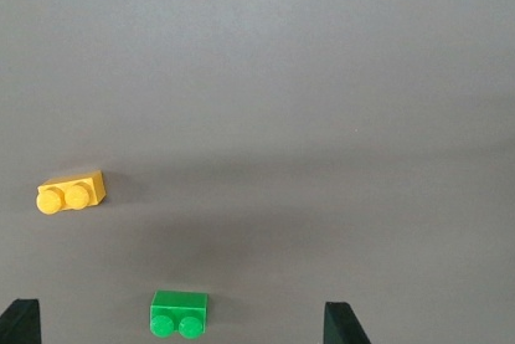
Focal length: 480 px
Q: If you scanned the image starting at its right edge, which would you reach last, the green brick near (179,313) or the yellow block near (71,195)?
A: the yellow block
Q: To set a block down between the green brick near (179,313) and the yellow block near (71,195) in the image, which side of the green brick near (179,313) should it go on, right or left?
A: left
